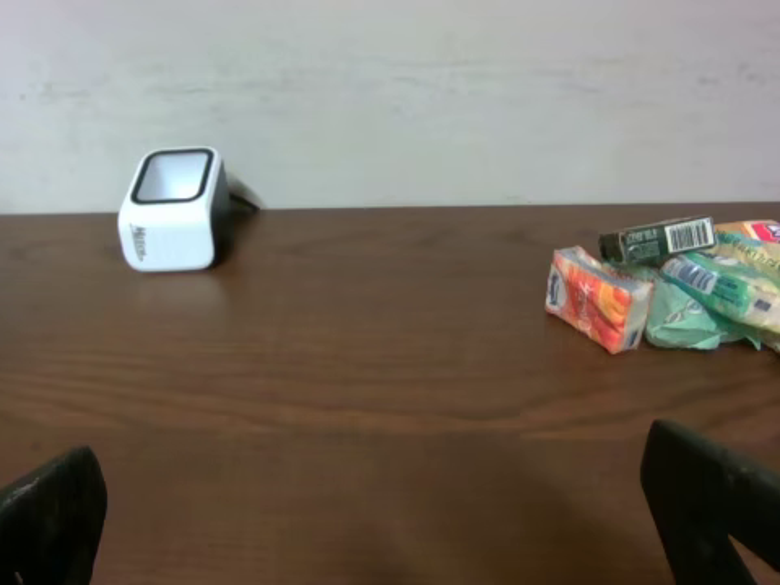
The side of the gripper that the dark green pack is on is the right.
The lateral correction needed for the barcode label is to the right.
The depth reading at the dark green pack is 379 millimetres.
